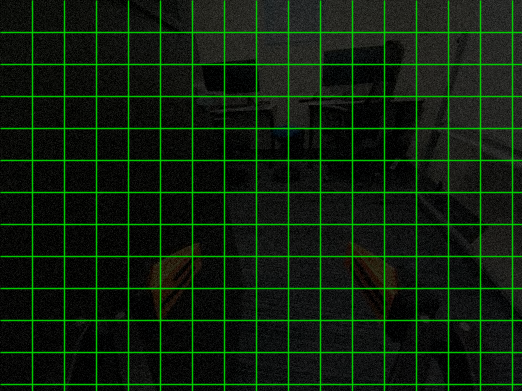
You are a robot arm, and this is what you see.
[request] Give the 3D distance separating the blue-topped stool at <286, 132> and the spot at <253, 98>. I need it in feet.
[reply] 3.6 ft
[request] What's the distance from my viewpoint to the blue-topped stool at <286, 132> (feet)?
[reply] 6.5 ft
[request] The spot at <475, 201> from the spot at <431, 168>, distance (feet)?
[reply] 2.1 ft
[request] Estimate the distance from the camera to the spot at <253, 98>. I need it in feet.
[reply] 8.9 ft
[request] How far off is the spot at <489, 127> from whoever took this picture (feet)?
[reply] 3.3 ft
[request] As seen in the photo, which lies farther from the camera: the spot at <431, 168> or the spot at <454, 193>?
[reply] the spot at <431, 168>
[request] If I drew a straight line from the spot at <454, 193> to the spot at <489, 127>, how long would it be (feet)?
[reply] 2.6 ft
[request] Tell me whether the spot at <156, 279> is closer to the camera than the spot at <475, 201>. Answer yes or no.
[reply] yes
